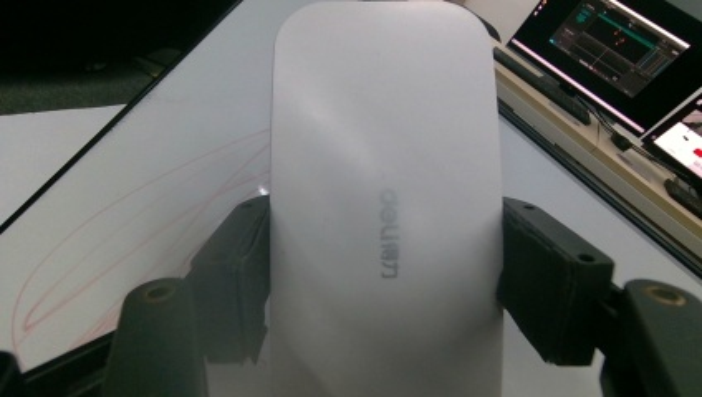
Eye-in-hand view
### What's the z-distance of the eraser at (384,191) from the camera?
around 8.9 centimeters

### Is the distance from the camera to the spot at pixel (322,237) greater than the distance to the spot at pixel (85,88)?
no

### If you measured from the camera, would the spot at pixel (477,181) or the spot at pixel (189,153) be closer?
the spot at pixel (477,181)

